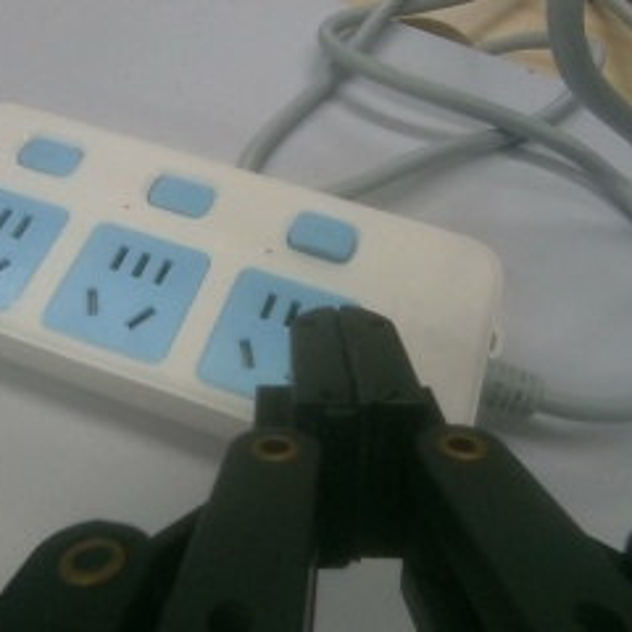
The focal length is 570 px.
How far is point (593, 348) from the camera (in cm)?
17.9
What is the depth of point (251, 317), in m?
0.146
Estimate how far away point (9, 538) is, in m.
0.147
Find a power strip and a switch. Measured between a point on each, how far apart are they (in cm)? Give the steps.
Power strip: pixel (164, 283), depth ≈ 14.9 cm
Switch: pixel (317, 235), depth ≈ 15.5 cm
Offset in the image plane ≈ 4.2 cm
Depth offset = 15.5 - 14.9 = 0.6 cm
Distance = √(offset in the image plane² + depth offset²) = √(4.2² + 0.6²) = 4.2 cm
